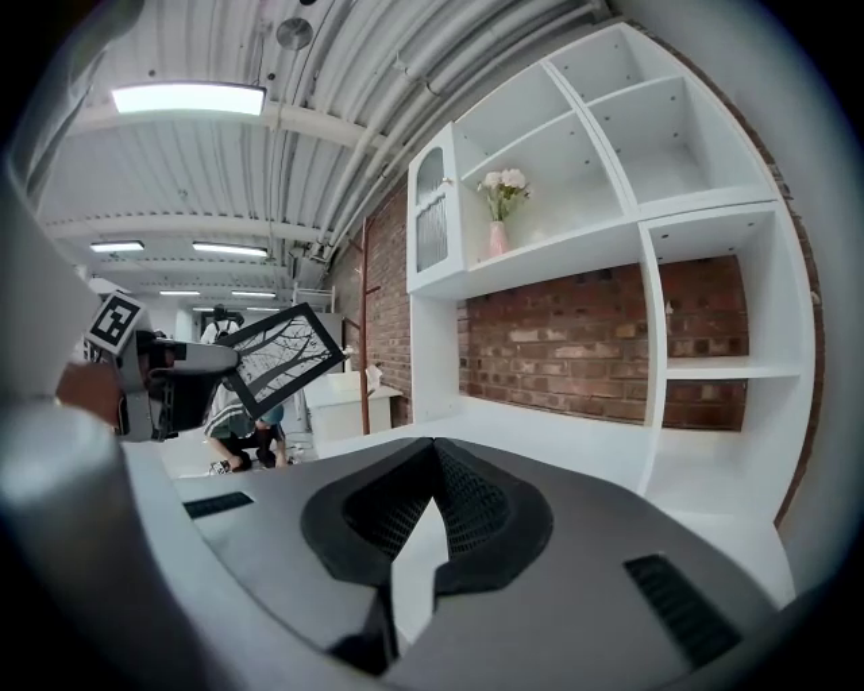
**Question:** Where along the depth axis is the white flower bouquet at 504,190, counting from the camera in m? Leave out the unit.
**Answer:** 0.477

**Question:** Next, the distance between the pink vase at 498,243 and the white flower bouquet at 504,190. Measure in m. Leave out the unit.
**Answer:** 0.153

